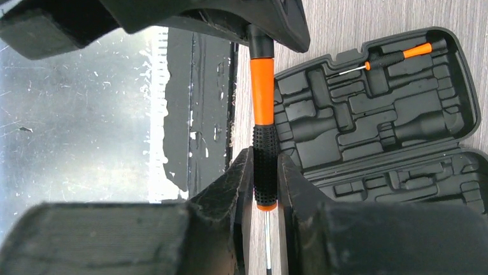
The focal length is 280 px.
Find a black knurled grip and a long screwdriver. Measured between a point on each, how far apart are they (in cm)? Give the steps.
Black knurled grip: pixel (265, 133), depth ≈ 13.6 cm
Long screwdriver: pixel (261, 43), depth ≈ 12.9 cm
Gap across the image ≈ 4.3 cm
Depth gap = 13.6 - 12.9 = 0.7 cm
Distance = sqrt(gap across the image^2 + depth gap^2) = sqrt(4.3^2 + 0.7^2) = 4.4 cm
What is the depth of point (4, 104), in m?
0.490
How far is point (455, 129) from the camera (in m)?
0.343
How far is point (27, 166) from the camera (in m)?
0.489
